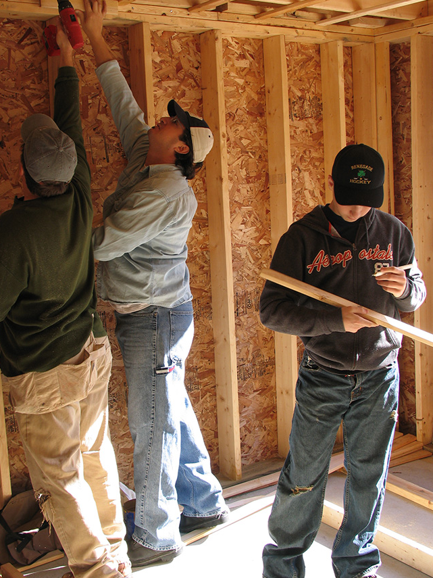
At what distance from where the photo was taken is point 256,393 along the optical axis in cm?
412

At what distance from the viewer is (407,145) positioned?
172 inches

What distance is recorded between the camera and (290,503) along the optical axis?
8.40 ft

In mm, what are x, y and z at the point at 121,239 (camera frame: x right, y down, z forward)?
(-416, -216, 2675)

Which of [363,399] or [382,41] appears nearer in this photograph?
[363,399]

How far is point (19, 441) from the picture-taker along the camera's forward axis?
318 centimetres

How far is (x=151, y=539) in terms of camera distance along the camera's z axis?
9.81ft

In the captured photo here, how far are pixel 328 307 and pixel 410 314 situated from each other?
7.07ft

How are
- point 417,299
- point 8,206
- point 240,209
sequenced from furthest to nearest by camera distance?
point 240,209
point 8,206
point 417,299

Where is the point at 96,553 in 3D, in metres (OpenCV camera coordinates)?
(-0.50, 1.09, 2.56)

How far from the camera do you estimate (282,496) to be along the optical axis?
258cm

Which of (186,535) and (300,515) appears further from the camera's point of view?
(186,535)

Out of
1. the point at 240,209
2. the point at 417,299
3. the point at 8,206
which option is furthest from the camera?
the point at 240,209

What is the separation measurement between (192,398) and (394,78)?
2.66 metres

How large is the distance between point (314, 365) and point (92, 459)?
1.07 m

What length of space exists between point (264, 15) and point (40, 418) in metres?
2.57

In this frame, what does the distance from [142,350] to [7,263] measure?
868 millimetres

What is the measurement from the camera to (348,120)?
4.39 metres

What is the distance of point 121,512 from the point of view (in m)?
2.95

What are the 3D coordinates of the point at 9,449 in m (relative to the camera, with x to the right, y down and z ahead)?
(-1.06, 0.82, 3.17)

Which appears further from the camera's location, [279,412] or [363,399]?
[279,412]

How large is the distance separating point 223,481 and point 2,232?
2.27 meters

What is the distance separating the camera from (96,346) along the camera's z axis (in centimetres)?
271
